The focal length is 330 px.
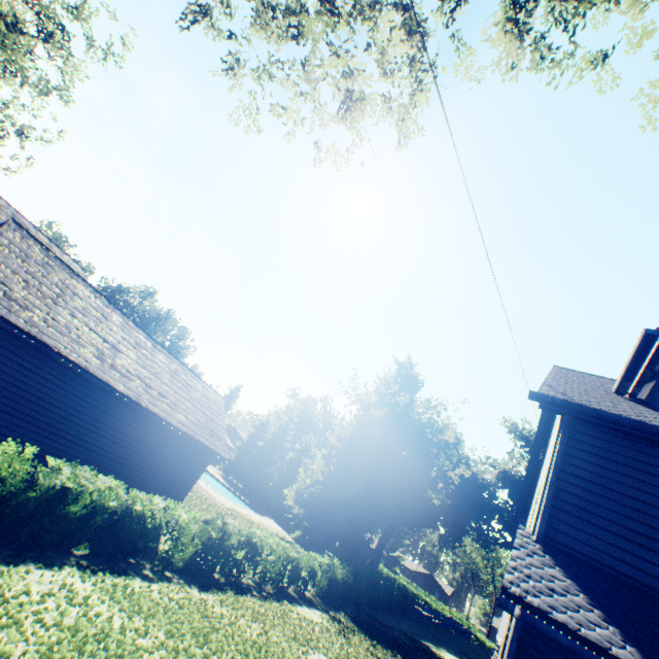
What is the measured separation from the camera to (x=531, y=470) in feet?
43.4

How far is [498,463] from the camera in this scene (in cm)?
4850

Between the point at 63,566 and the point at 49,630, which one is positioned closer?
the point at 49,630

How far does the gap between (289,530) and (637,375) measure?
139 ft

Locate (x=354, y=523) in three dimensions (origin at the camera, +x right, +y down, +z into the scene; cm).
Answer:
(253, 1944, 3300)

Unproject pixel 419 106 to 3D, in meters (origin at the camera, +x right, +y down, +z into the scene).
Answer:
(3.55, -8.78, 12.98)

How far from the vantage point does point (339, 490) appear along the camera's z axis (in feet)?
112

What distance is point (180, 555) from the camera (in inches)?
411

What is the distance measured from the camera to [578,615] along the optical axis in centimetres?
407

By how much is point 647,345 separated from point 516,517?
34.2ft

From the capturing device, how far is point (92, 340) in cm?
1083

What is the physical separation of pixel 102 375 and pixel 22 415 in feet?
6.90

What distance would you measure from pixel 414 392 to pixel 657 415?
35048 mm

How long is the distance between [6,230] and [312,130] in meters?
9.96

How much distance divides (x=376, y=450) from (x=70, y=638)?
1311 inches

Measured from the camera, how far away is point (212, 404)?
54.2 feet

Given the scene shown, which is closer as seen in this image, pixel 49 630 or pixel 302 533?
pixel 49 630

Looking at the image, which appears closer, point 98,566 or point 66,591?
point 66,591

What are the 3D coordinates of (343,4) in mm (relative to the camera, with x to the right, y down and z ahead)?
(385, -8997, 9125)

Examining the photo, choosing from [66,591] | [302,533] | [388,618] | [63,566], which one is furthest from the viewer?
[302,533]

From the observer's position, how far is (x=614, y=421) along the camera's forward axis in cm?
579

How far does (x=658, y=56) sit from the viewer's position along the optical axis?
6277 millimetres

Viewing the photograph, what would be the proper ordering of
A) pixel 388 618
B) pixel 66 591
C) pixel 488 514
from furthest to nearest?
pixel 488 514 > pixel 388 618 > pixel 66 591
